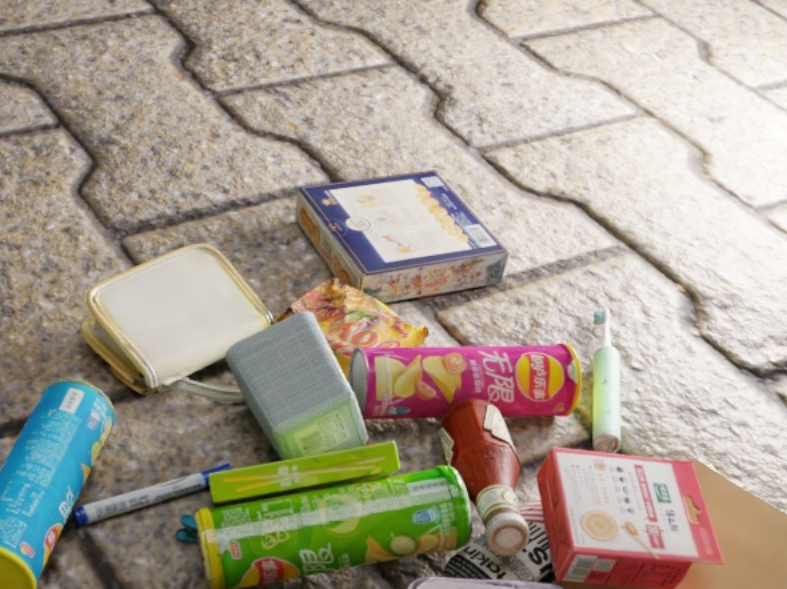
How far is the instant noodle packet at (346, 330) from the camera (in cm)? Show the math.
Opposite edges: (313, 287), (418, 346)
Actual size parallel to the image plane ≈ 12.0 cm
Size in the image = √((418 − 313)² + (346 − 287)²) = 120 px
Focal length ≈ 1220 px
Distance from the camera = focal length × actual size ÷ size in the image = 1220 × 12.0 ÷ 120 = 122.0 cm
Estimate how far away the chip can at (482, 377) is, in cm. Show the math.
Opposite edges: (350, 383), (579, 379)
Actual size parallel to the image plane ≈ 21.7 cm
Size in the image = √((579 − 350)² + (383 − 379)²) = 229 px
Distance from the camera = focal length × actual size ÷ size in the image = 1220 × 21.7 ÷ 229 = 115.6 cm
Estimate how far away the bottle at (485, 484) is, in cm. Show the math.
Opposite edges: (462, 401), (517, 553)
Actual size parallel to the image plane ≈ 13.8 cm
Size in the image = √((517 − 462)² + (553 − 401)²) = 162 px
Distance from the camera = focal length × actual size ÷ size in the image = 1220 × 13.8 ÷ 162 = 103.9 cm
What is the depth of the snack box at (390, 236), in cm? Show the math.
Opposite edges: (299, 189), (503, 275)
Actual size parallel to the image plane ≈ 24.6 cm
Size in the image = √((503 − 299)² + (275 − 189)²) = 221 px
Distance from the camera = focal length × actual size ÷ size in the image = 1220 × 24.6 ÷ 221 = 135.8 cm
